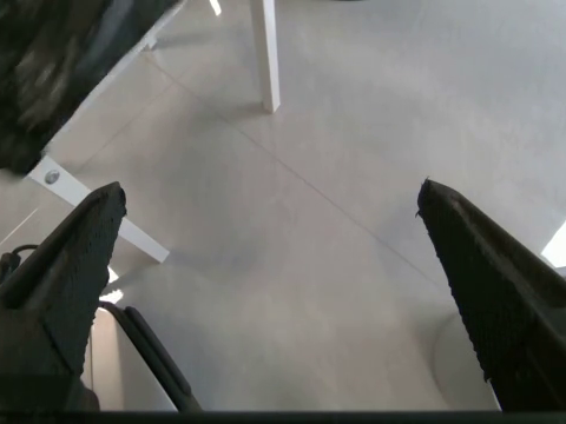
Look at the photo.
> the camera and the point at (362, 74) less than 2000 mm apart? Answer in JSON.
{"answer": true}
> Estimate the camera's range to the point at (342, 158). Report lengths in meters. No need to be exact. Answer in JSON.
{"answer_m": 0.81}
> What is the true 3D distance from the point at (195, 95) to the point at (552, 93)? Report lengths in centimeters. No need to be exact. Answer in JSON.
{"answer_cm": 77}
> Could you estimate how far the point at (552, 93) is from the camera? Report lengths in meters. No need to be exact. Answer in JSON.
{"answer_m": 0.85}
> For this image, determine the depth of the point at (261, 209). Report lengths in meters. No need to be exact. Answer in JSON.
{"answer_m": 0.77}
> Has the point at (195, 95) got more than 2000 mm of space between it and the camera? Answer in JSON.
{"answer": false}
